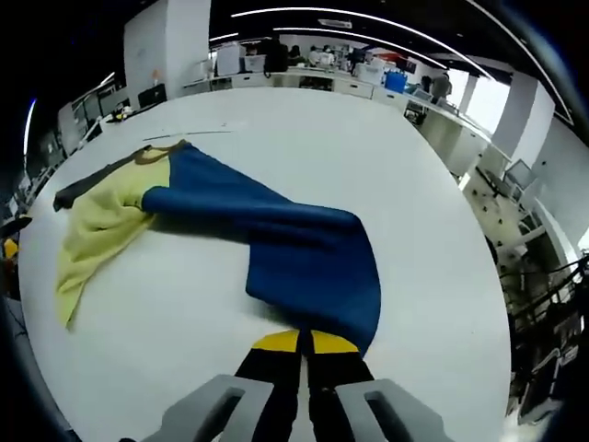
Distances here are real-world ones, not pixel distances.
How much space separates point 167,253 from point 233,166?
0.153 metres

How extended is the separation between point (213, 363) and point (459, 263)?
0.233 meters

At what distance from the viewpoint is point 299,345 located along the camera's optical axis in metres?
0.087

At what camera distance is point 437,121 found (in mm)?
1987

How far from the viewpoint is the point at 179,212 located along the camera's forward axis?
0.153 m

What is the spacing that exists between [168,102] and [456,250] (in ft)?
4.116

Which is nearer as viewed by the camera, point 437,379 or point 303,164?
point 437,379

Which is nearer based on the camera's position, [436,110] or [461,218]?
[461,218]

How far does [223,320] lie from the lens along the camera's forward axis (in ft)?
0.381

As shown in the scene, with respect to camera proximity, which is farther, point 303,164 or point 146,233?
point 303,164

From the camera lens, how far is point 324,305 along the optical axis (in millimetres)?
118

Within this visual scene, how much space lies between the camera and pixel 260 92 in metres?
0.598

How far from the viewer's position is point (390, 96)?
1.480 meters

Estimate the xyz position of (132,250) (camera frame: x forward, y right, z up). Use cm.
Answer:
(13.8, -16.3, -1.0)

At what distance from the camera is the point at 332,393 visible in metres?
0.052

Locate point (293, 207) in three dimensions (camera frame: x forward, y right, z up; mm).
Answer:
(160, -6, 26)

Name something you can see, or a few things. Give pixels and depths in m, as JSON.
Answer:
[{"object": "blue sleeve", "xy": [294, 249], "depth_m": 0.152}]

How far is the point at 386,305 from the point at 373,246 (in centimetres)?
5.5
